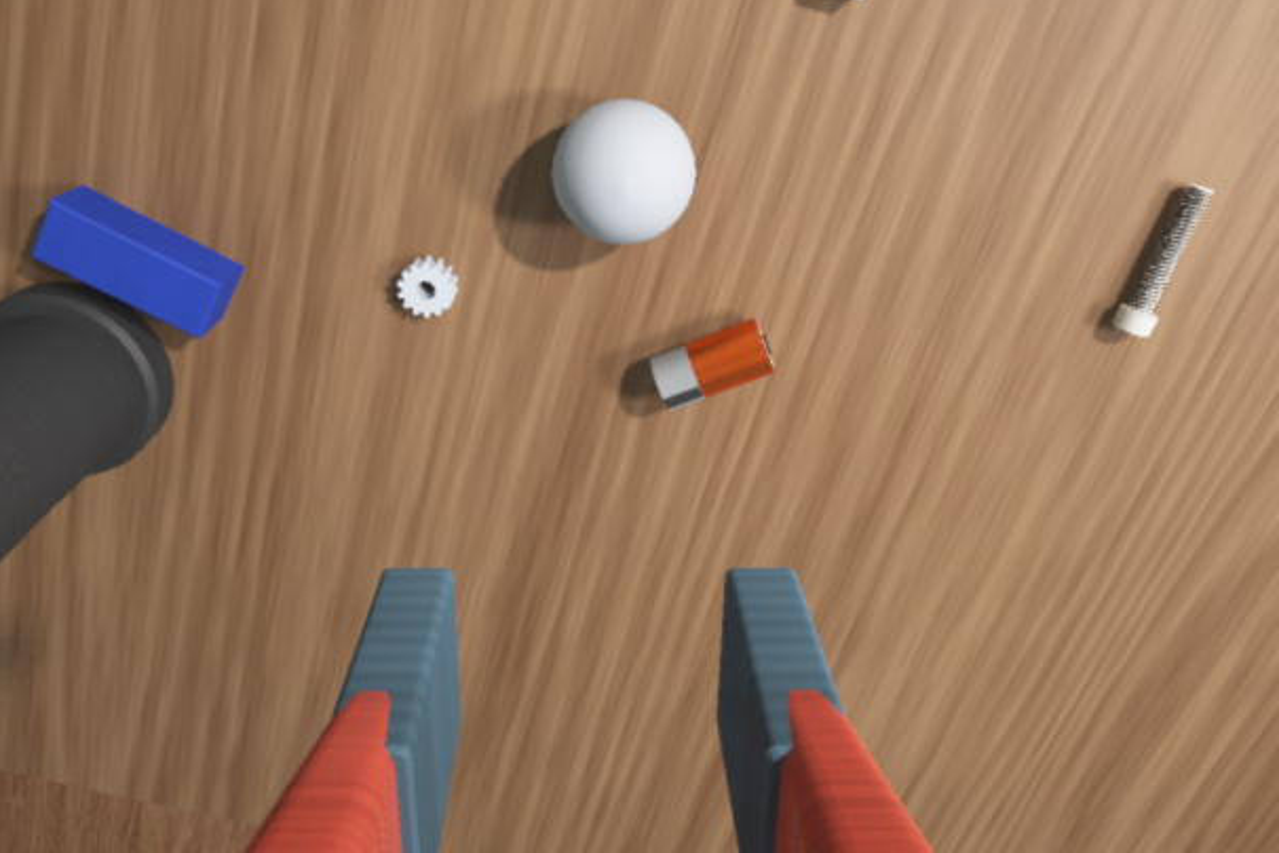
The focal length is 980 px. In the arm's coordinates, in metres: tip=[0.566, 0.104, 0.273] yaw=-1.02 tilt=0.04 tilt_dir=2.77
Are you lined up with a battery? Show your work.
Battery: at (712, 364)
Going straight down, the gripper lands at: (615, 155)
Error right in the picture ≈ 0.044 m
Error up in the picture ≈ -0.095 m
Picture right, in the arm's axes = (cos(yaw), sin(yaw)) = (cos(-1.02), sin(-1.02)) = (0.523, -0.852)
Picture up, in the arm's axes = (-sin(yaw), cos(yaw)) = (0.852, 0.523)
Move = error right × picture right + error up × picture up = 0.044 × (0.523, -0.852) + (-0.095) × (0.852, 0.523) = (-0.058, -0.087) m
Goal = tip + move = (0.566, 0.104) + (-0.058, -0.087) = (0.508, 0.017) m
Distance to move = √((-0.058)² + (-0.087)²) = 0.105 m
Lined up (within 0.02 m)? 0.105 ≥ 0.02, so no
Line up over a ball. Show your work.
Ball: at (623, 172)
Going straight down, the gripper lands at: (615, 155)
Error right in the picture ≈ 0.004 m
Error up in the picture ≈ -0.006 m
Picture right, in the arm's axes = (cos(yaw), sin(yaw)) = (cos(-1.02), sin(-1.02)) = (0.523, -0.852)
Picture up, in the arm's axes = (-sin(yaw), cos(yaw)) = (0.852, 0.523)
Move = error right × picture right + error up × picture up = 0.004 × (0.523, -0.852) + (-0.006) × (0.852, 0.523) = (-0.003, -0.007) m
Goal = tip + move = (0.566, 0.104) + (-0.003, -0.007) = (0.563, 0.097) m
Distance to move = √((-0.003)² + (-0.007)²) = 0.008 m
Already lined up (within 0.02 m)? 0.008 < 0.02, so yes
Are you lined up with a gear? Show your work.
Gear: at (431, 275)
Going straight down, the gripper lands at: (615, 155)
Error right in the picture ≈ -0.079 m
Error up in the picture ≈ -0.062 m
Picture right, in the arm's axes = (cos(yaw), sin(yaw)) = (cos(-1.02), sin(-1.02)) = (0.523, -0.852)
Picture up, in the arm's axes = (-sin(yaw), cos(yaw)) = (0.852, 0.523)
Move = error right × picture right + error up × picture up = -0.079 × (0.523, -0.852) + (-0.062) × (0.852, 0.523) = (-0.094, 0.035) m
Goal = tip + move = (0.566, 0.104) + (-0.094, 0.035) = (0.472, 0.139) m
Distance to move = √((-0.094)² + 0.035²) = 0.100 m
Lined up (within 0.02 m)? 0.100 ≥ 0.02, so no
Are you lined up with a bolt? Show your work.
Bolt: at (1161, 267)
Going straight down, the gripper lands at: (615, 155)
Error right in the picture ≈ 0.234 m
Error up in the picture ≈ -0.052 m
Picture right, in the arm's axes = (cos(yaw), sin(yaw)) = (cos(-1.02), sin(-1.02)) = (0.523, -0.852)
Picture up, in the arm's axes = (-sin(yaw), cos(yaw)) = (0.852, 0.523)
Move = error right × picture right + error up × picture up = 0.234 × (0.523, -0.852) + (-0.052) × (0.852, 0.523) = (0.078, -0.227) m
Goal = tip + move = (0.566, 0.104) + (0.078, -0.227) = (0.644, -0.123) m
Distance to move = √(0.078² + (-0.227)²) = 0.240 m
Lined up (within 0.02 m)? 0.240 ≥ 0.02, so no
